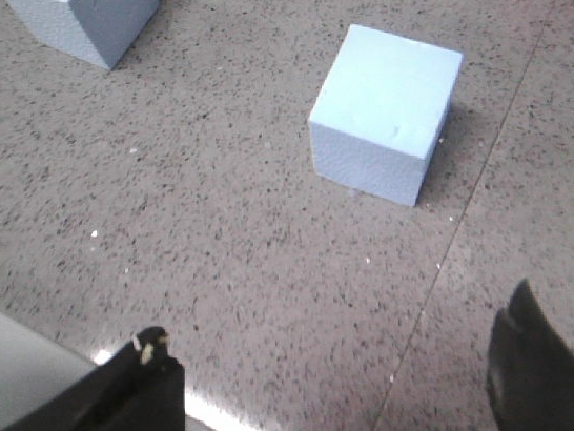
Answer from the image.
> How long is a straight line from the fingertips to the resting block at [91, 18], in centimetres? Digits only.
27.5
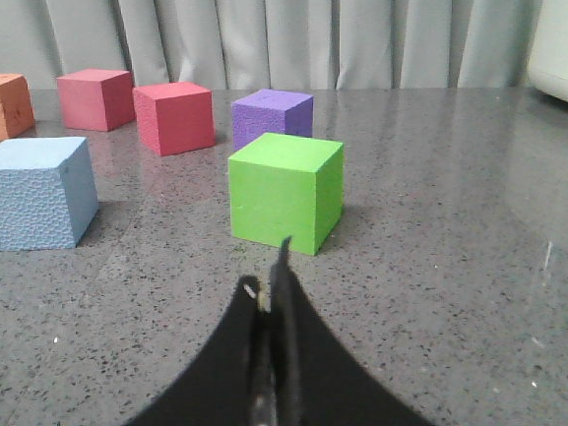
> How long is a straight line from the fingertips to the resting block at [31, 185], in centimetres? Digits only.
24.8
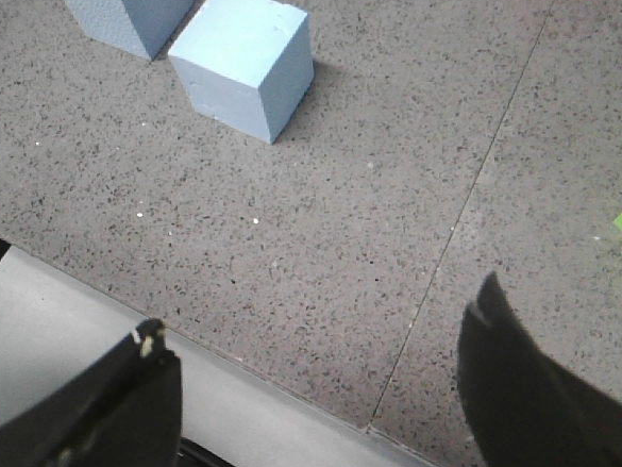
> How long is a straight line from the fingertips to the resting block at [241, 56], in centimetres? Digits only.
22.0
